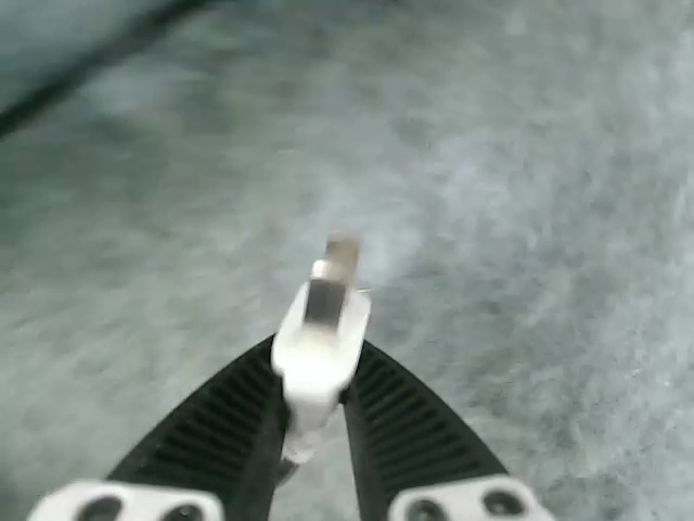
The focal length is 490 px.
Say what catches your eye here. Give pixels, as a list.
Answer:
- white plug (320, 331)

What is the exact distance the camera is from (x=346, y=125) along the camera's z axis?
0.468 ft

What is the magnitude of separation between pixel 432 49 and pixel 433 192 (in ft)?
0.133

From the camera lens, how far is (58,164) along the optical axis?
143mm

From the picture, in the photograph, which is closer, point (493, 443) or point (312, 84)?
point (312, 84)

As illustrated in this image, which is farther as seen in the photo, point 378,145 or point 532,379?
point 532,379

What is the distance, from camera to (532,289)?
16.5cm

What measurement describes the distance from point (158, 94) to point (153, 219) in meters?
0.037

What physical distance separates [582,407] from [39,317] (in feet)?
0.632

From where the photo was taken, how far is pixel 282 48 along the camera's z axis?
0.135 metres

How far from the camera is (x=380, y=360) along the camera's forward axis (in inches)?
4.61

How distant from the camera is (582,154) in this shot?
0.147 metres

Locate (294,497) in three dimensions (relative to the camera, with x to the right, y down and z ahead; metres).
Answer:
(-0.025, 0.093, 0.194)

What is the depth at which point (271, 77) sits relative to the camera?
0.450ft

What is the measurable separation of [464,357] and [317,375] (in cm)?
8.0

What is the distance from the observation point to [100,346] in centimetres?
16.5

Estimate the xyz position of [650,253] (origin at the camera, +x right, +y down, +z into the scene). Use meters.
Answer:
(0.095, -0.002, 0.159)
